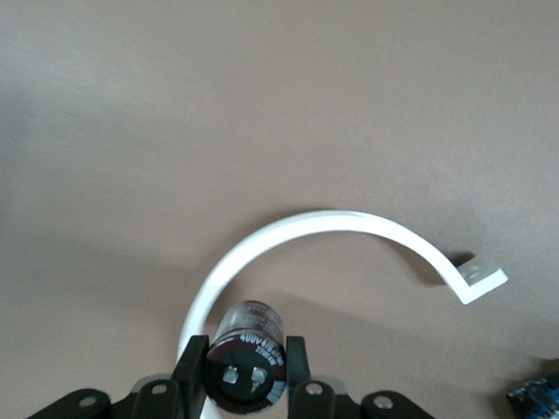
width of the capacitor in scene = 3cm
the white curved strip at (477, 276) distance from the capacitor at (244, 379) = 13cm
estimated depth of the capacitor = 14cm
